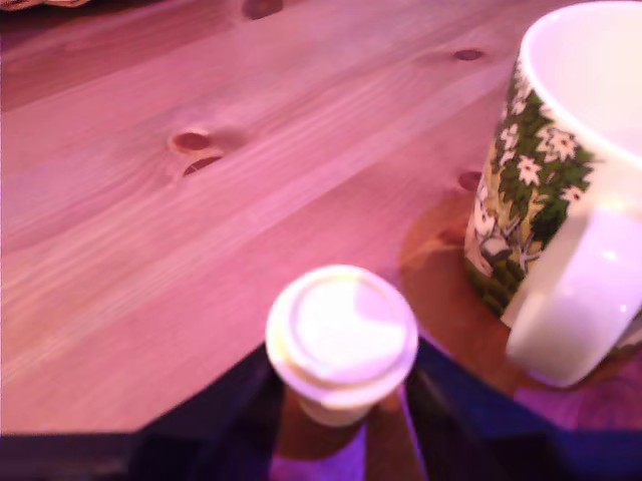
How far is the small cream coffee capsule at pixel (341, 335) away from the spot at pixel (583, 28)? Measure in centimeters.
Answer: 11.5 cm
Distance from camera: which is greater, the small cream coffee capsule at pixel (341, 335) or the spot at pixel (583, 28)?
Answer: the spot at pixel (583, 28)
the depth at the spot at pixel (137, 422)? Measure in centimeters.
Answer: 13.1 cm
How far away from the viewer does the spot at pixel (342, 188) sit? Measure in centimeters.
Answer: 19.1 cm
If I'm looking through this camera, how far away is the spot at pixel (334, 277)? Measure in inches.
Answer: 4.0 in
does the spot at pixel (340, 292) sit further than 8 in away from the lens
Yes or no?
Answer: no
